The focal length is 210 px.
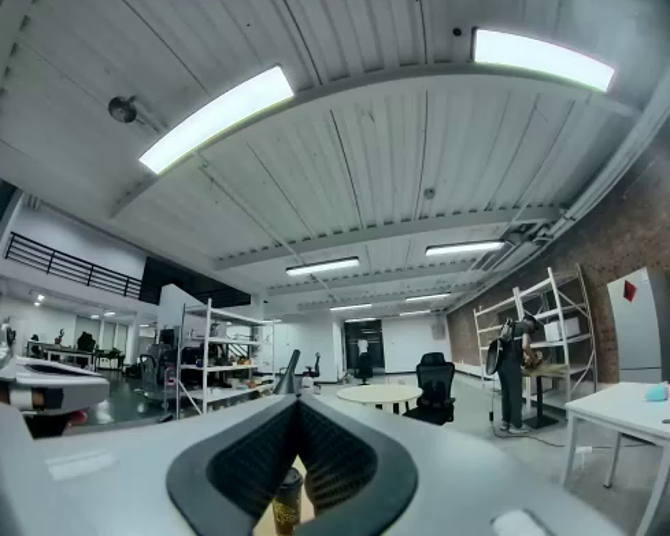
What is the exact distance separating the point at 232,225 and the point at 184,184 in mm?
860

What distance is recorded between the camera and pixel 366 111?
1.409 metres

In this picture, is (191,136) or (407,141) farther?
(407,141)

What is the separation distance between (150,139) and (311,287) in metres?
4.054

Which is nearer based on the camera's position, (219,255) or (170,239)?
(170,239)

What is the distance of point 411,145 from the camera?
172.2cm

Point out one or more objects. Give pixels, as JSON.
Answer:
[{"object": "bottle", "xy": [289, 495]}]

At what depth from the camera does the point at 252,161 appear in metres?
1.693

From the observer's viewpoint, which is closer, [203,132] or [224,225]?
[203,132]

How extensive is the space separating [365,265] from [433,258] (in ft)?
4.475

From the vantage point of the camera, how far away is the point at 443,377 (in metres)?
2.181

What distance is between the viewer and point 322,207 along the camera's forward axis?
2.447 m

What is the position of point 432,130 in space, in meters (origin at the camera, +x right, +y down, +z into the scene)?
(0.836, -1.154, 1.570)

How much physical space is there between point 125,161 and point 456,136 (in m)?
2.963

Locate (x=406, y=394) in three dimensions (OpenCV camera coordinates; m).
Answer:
(0.782, 1.275, 1.891)

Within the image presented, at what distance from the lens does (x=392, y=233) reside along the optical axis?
9.138 feet

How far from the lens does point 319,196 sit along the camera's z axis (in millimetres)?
2262

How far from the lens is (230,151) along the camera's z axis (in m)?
1.545
